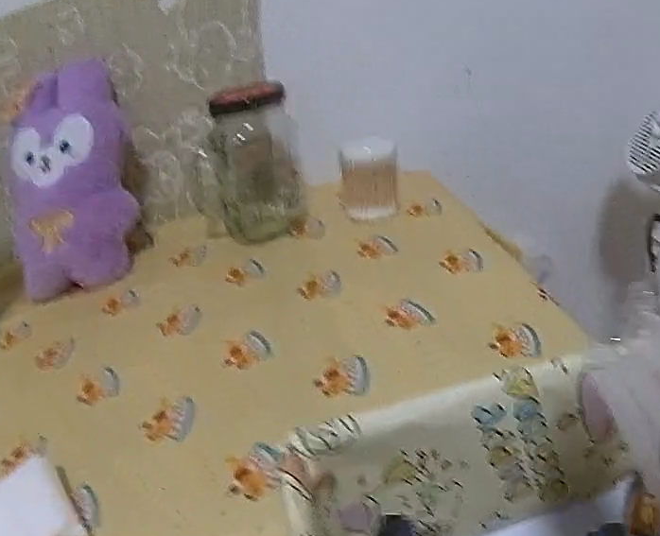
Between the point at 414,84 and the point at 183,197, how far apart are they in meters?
0.284

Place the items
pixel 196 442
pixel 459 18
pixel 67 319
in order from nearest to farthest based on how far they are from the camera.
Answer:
pixel 196 442 → pixel 67 319 → pixel 459 18

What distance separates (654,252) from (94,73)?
0.660 meters

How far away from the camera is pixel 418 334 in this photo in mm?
398

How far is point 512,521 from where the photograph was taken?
22.6 cm

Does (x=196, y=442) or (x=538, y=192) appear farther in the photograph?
(x=538, y=192)

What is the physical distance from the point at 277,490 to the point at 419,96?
48.9 centimetres

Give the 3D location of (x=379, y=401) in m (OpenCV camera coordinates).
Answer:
(0.029, 0.080, 0.346)

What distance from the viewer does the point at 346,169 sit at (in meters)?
0.561

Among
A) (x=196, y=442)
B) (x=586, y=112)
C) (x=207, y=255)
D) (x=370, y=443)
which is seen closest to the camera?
(x=370, y=443)

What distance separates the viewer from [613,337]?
884mm

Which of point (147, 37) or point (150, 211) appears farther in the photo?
point (150, 211)

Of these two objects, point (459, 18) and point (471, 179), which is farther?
point (471, 179)

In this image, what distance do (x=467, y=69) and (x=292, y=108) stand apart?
203 millimetres

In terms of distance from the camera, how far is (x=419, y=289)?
1.472 ft

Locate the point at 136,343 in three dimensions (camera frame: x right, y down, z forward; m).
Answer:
(-0.157, 0.053, 0.448)

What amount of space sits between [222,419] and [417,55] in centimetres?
45.7

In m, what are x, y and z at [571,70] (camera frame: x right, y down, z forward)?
(0.283, -0.260, 0.661)

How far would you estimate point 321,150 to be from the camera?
659 mm

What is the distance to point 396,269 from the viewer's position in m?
0.482

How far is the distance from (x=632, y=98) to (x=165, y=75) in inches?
22.83

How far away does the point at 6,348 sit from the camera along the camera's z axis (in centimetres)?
48.4

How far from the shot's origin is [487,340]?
14.98 inches
